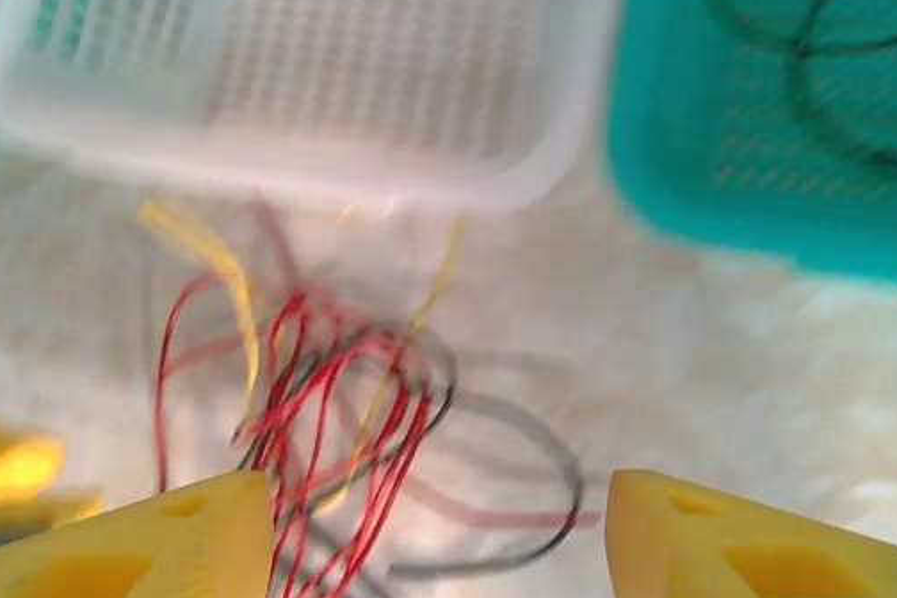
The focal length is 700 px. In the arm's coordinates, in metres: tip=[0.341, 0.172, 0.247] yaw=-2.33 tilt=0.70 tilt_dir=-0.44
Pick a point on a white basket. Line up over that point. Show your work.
White basket: at (339, 2)
Spot straight below the gripper: (569, 421)
Offset right in the picture ≈ -0.111 m
Offset up in the picture ≈ 0.217 m
Picture right, in the arm's axes = (cos(yaw), sin(yaw)) = (cos(-2.33), sin(-2.33)) = (-0.688, -0.725)
Picture up, in the arm's axes = (-sin(yaw), cos(yaw)) = (0.725, -0.688)
Move = offset right × picture right + offset up × picture up = -0.111 × (-0.688, -0.725) + 0.217 × (0.725, -0.688) = (0.234, -0.069) m
Goal = tip + move = (0.341, 0.172) + (0.234, -0.069) = (0.575, 0.103) m
Distance to move = √(0.234² + (-0.069)²) = 0.244 m
Lined up before moving (within 0.02 m)? 0.244 ≥ 0.02, so no
